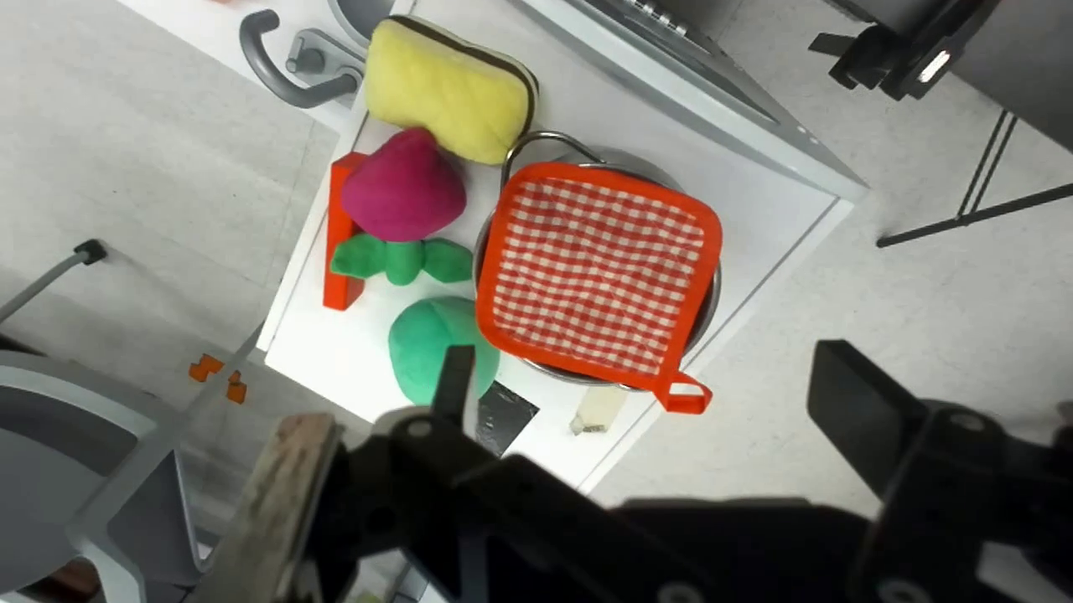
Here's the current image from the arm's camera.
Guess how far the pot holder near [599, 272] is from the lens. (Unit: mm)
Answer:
around 304 mm
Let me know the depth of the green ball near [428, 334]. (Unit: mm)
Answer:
around 345 mm
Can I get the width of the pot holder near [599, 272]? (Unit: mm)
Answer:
around 115 mm
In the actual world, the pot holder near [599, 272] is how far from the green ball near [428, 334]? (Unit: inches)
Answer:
around 4.2 in
